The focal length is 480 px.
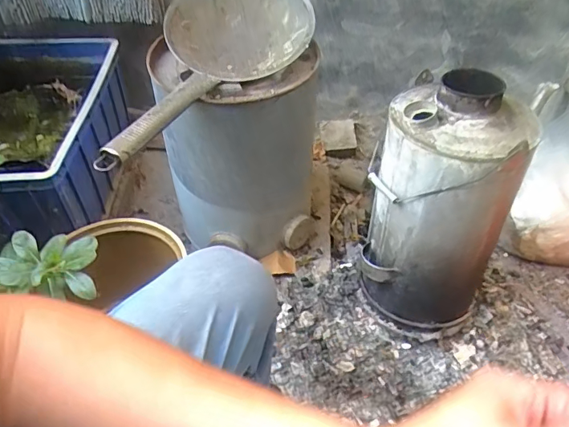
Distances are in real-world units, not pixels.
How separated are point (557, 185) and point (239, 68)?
0.71m

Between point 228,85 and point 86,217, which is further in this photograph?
point 86,217

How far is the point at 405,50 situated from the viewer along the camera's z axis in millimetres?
1271

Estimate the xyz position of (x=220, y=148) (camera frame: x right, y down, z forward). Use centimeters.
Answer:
(-11.6, -11.8, 87.1)

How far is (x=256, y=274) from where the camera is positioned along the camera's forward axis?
1.496ft

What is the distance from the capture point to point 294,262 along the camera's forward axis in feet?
3.44

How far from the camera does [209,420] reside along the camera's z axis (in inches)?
10.41

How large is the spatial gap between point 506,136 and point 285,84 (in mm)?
367

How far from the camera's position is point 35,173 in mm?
863

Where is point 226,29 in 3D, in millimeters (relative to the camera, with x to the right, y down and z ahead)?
(-114, -364, 955)

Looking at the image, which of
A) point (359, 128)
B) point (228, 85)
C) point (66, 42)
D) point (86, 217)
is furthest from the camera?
point (359, 128)

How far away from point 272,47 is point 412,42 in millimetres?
509

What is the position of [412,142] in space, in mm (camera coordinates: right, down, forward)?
(179, -99, 676)

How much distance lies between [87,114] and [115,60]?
0.937 feet

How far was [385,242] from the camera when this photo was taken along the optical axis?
0.83 meters

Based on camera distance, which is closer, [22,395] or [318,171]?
[22,395]

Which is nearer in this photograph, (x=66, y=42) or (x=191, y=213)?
(x=191, y=213)

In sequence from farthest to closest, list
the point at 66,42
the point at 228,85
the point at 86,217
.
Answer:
the point at 66,42
the point at 86,217
the point at 228,85

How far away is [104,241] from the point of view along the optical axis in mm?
913

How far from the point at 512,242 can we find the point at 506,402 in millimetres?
943

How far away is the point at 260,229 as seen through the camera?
1.04 meters

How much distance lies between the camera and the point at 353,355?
872 mm

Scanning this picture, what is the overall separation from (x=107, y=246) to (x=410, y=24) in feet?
2.96
